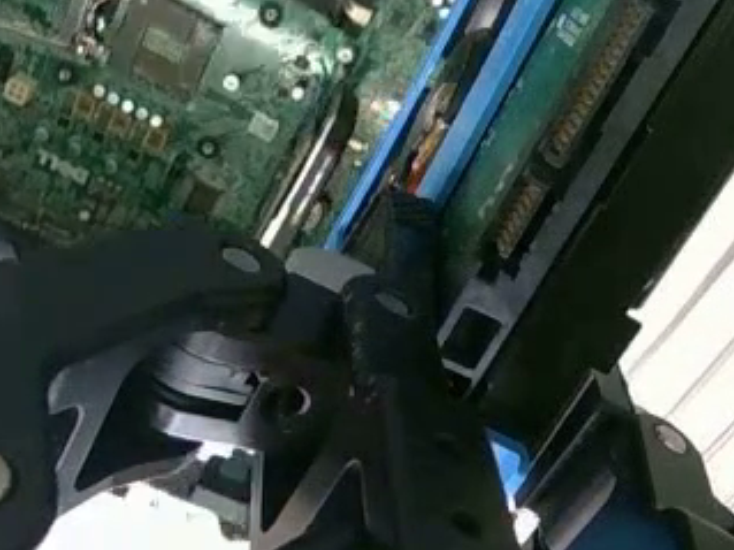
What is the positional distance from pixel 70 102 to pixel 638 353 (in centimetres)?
33.9

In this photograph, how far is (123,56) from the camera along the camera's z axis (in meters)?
0.447

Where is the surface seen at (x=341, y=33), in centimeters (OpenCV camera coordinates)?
(-1.1, -11.2, 43.5)

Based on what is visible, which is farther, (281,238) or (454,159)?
(281,238)

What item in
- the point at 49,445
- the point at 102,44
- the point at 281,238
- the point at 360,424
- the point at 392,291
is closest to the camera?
the point at 49,445

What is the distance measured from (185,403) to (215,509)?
0.286 meters

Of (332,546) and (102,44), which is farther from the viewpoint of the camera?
(102,44)

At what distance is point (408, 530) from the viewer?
0.076m

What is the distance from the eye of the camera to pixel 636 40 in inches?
4.69

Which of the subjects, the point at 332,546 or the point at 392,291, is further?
the point at 392,291

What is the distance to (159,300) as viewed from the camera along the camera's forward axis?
98 mm

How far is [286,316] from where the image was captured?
12.0 centimetres

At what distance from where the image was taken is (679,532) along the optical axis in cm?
9.6

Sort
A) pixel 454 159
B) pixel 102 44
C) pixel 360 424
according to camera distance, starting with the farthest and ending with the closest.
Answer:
pixel 102 44, pixel 454 159, pixel 360 424

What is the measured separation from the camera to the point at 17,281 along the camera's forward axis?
3.61 inches

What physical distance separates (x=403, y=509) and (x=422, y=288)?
57 mm

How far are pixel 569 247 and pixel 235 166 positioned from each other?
0.359 m

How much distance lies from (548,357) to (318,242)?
1.150ft

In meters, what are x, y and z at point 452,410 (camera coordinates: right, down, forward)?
(0.009, 0.014, 0.096)

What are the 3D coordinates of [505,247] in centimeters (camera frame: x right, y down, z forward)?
(2.0, -0.4, 13.1)

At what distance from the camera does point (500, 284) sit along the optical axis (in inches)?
5.18

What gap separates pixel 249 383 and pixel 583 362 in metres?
0.051

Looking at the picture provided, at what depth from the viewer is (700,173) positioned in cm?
12.3
